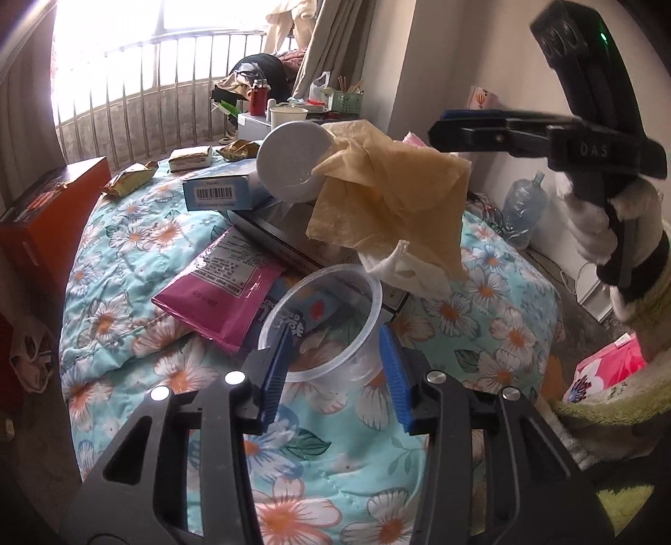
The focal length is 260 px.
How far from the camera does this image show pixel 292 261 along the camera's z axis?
0.704 ft

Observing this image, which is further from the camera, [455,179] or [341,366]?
[455,179]

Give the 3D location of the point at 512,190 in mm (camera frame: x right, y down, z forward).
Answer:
(1055, -458, 1240)

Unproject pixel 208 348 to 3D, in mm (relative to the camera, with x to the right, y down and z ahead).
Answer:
(-97, 61, 169)

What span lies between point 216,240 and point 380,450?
0.22m

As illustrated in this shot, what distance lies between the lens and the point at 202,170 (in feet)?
1.13

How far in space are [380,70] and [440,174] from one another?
1.40m

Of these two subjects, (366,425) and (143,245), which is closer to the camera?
(366,425)

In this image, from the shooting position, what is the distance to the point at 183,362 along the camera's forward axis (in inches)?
6.20

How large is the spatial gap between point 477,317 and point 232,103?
1749mm

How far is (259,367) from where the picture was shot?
85 millimetres

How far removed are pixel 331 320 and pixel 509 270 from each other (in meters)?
0.25

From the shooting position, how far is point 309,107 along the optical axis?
43.59 inches

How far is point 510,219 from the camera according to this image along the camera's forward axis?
128.9cm

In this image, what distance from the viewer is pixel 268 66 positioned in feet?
3.91

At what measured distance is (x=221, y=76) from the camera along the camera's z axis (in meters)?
1.57

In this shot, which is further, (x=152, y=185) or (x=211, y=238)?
(x=152, y=185)
